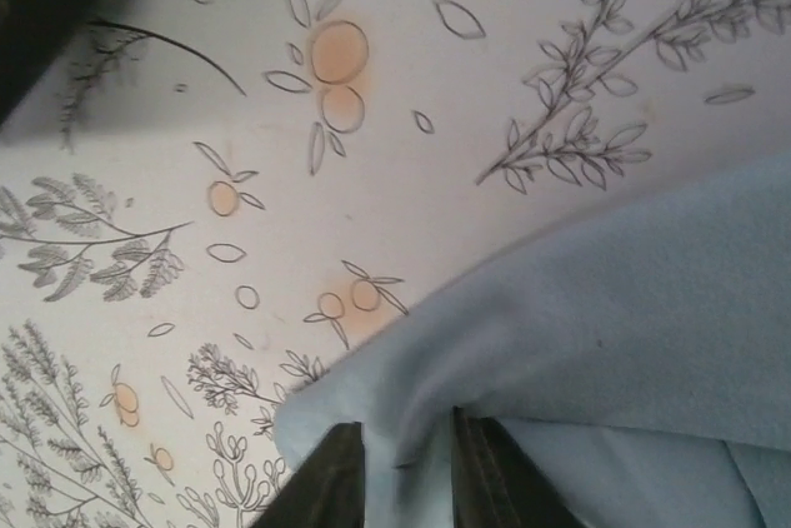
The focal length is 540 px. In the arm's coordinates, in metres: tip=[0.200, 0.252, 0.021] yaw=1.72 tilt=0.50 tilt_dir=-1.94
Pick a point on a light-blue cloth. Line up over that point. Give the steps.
Light-blue cloth: pixel (705, 327)
Going straight down, the gripper lands at: (433, 435)
Offset right in the image ≈ 0.043 m
Offset up in the image ≈ 0.026 m
Image right, in the arm's axes = (cos(yaw), sin(yaw)) = (cos(1.72), sin(1.72)) = (-0.149, 0.989)
Image up, in the arm's axes = (-sin(yaw), cos(yaw)) = (-0.989, -0.149)
Move = offset right · image right + offset up · image up = 0.043 · (-0.149, 0.989) + 0.026 · (-0.989, -0.149) = (-0.032, 0.039) m
Goal = tip + move = (0.200, 0.252) + (-0.032, 0.039) = (0.168, 0.291) m
Distance to move = √((-0.032)² + 0.039²) = 0.050 m
Lined up to begin with (within 0.02 m)? 0.050 ≥ 0.02, so no
